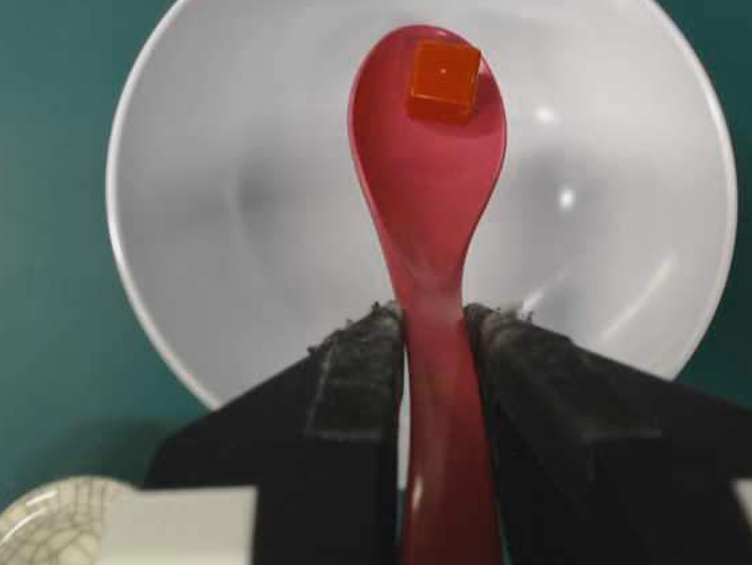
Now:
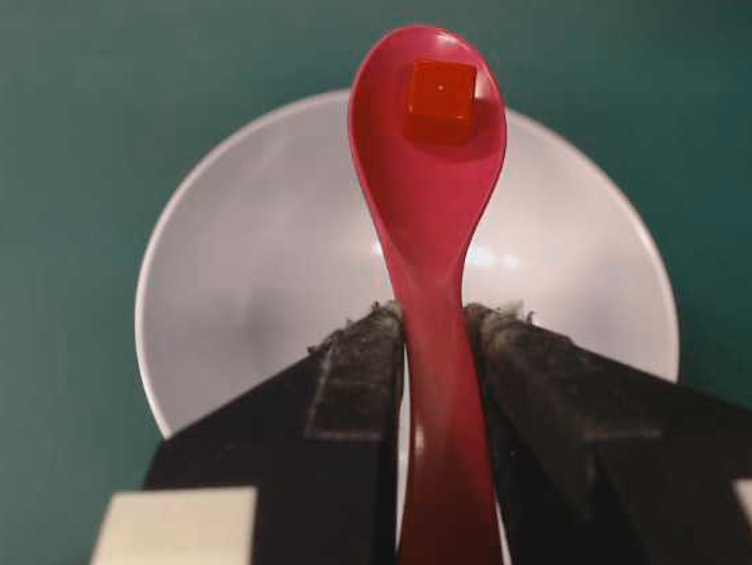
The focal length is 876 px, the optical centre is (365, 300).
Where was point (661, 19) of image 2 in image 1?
out of view
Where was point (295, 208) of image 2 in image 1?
[295, 43]
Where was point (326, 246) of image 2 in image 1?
[333, 86]
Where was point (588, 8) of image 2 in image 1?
out of view
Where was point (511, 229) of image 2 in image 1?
[548, 66]
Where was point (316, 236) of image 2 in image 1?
[320, 76]
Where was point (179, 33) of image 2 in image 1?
out of view
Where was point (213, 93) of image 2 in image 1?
out of view
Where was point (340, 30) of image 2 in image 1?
out of view
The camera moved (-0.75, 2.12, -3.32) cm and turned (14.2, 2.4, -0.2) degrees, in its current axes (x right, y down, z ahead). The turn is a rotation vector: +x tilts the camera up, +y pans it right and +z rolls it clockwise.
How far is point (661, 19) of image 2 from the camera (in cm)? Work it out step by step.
Same point in image 1: out of view, so can't triangulate
Depth by eye ≈ 41.1 cm
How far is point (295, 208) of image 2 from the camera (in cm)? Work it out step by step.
Same point in image 1: (295, 43)
Lens distortion: small
With the camera's turn undone = (295, 43) rotated by (-14.2, -2.4, 0.2) degrees = (262, 266)
Disparity in y = 266 - 208 = 58 px
Pixels from centre = 266 - 300 = -34 px
Depth = (focal length * move down - pixels from centre * move ahead) / disparity = (876 * 2.12 - (-34) * (-3.32)) / 58 = (1857.12 - 112.88) / 58 = 1744.24 / 58 = 30.1 cm
